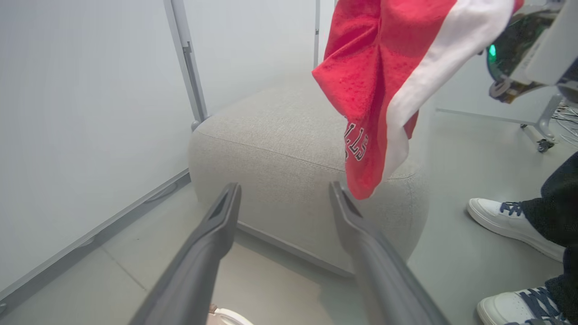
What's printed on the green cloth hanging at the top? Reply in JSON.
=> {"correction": "The hanging cloth is red and white, not green", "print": "dark lettering, only partly visible"}
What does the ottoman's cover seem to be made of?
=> It seems to be made of woven fabric.
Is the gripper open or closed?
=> The gripper is open.
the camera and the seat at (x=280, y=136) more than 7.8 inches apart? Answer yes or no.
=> Yes
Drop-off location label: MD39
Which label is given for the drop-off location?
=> The drop-off location label is MD39.
